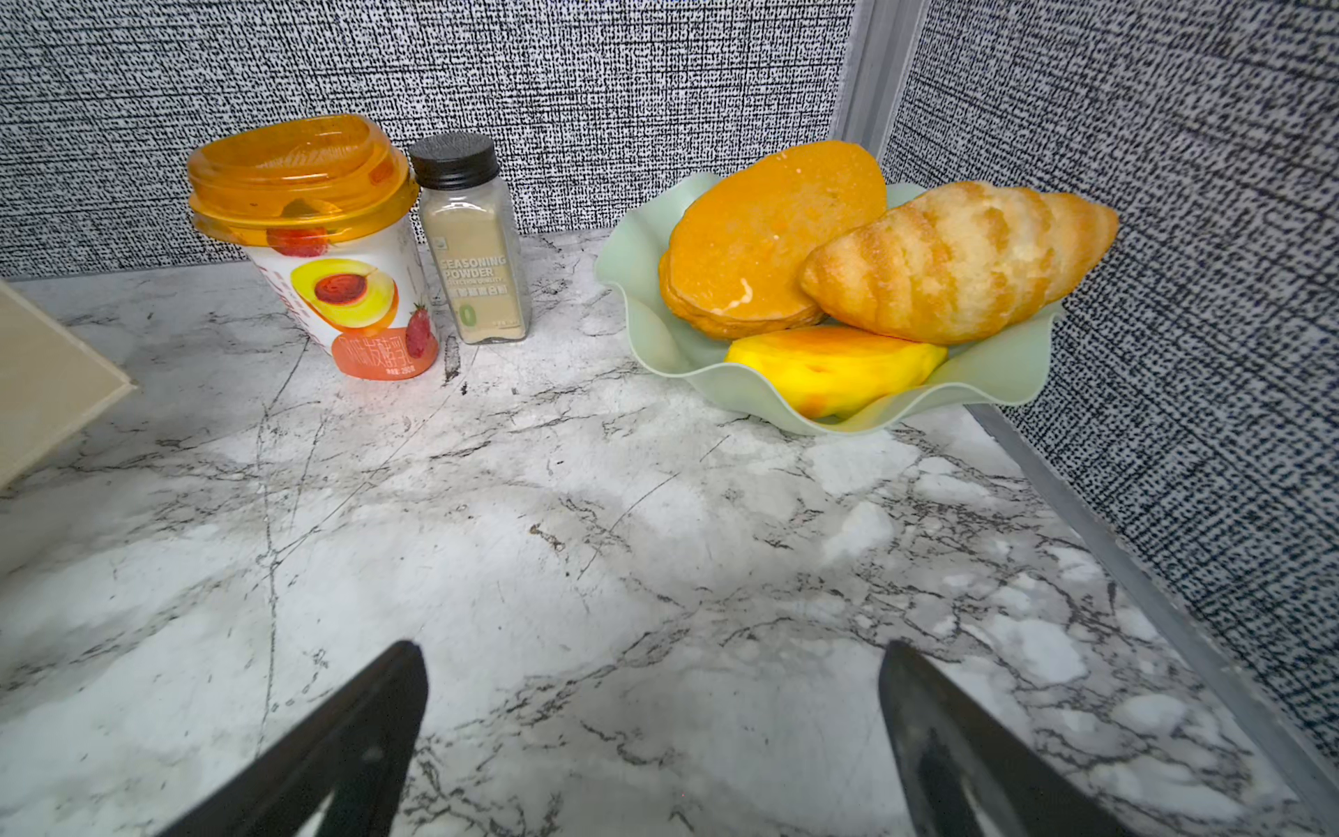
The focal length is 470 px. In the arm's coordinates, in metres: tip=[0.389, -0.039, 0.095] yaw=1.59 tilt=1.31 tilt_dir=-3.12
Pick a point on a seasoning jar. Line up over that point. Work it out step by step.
Seasoning jar: at (474, 247)
Spot straight below the gripper: (659, 781)
Error right in the picture ≈ -0.102 m
Error up in the picture ≈ 0.214 m
Picture right, in the arm's axes = (cos(yaw), sin(yaw)) = (cos(1.59), sin(1.59)) = (-0.019, 1.000)
Picture up, in the arm's axes = (-sin(yaw), cos(yaw)) = (-1.000, -0.019)
Move = error right × picture right + error up × picture up = -0.102 × (-0.019, 1.000) + 0.214 × (-1.000, -0.019) = (-0.212, -0.106) m
Goal = tip + move = (0.389, -0.039) + (-0.212, -0.106) = (0.177, -0.145) m
Distance to move = √((-0.212)² + (-0.106)²) = 0.237 m
Already lined up (within 0.02 m)? 0.237 ≥ 0.02, so no
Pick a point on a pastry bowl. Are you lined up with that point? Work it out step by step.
Pastry bowl: at (999, 376)
Spot straight below the gripper: (659, 781)
Error right in the picture ≈ 0.147 m
Error up in the picture ≈ 0.121 m
Picture right, in the arm's axes = (cos(yaw), sin(yaw)) = (cos(1.59), sin(1.59)) = (-0.019, 1.000)
Picture up, in the arm's axes = (-sin(yaw), cos(yaw)) = (-1.000, -0.019)
Move = error right × picture right + error up × picture up = 0.147 × (-0.019, 1.000) + 0.121 × (-1.000, -0.019) = (-0.124, 0.145) m
Goal = tip + move = (0.389, -0.039) + (-0.124, 0.145) = (0.265, 0.106) m
Distance to move = √((-0.124)² + 0.145²) = 0.191 m
Lined up (within 0.02 m)? 0.191 ≥ 0.02, so no
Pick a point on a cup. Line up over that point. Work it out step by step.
Cup: at (319, 247)
Spot straight below the gripper: (659, 781)
Error right in the picture ≈ -0.156 m
Error up in the picture ≈ 0.168 m
Picture right, in the arm's axes = (cos(yaw), sin(yaw)) = (cos(1.59), sin(1.59)) = (-0.019, 1.000)
Picture up, in the arm's axes = (-sin(yaw), cos(yaw)) = (-1.000, -0.019)
Move = error right × picture right + error up × picture up = -0.156 × (-0.019, 1.000) + 0.168 × (-1.000, -0.019) = (-0.165, -0.159) m
Goal = tip + move = (0.389, -0.039) + (-0.165, -0.159) = (0.224, -0.198) m
Distance to move = √((-0.165)² + (-0.159)²) = 0.229 m
Already lined up (within 0.02 m)? 0.229 ≥ 0.02, so no
